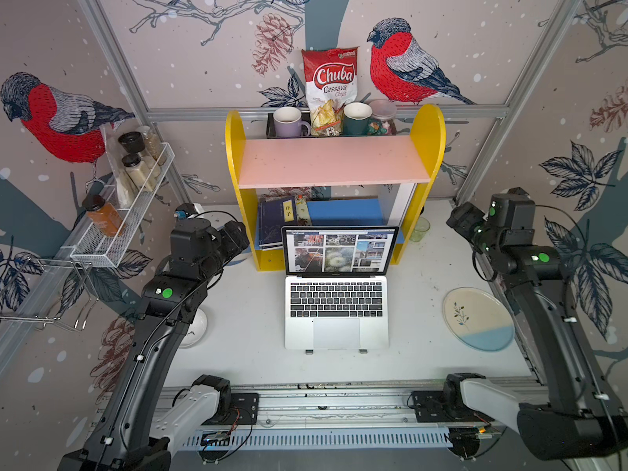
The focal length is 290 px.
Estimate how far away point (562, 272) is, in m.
0.447
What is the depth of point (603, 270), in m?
0.672
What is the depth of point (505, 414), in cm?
51.3
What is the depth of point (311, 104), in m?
0.836
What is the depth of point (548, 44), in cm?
78.3
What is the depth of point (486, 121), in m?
1.020
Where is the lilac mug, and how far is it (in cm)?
(288, 123), 82.4 cm
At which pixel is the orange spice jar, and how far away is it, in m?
(101, 213), 0.663 m
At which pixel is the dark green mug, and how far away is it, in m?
(356, 118), 0.809 m
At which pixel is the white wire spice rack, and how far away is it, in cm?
(100, 242), 71.1 cm
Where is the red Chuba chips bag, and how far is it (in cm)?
(330, 74), 79.4 cm
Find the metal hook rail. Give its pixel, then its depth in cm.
(43, 292), 56.8 cm
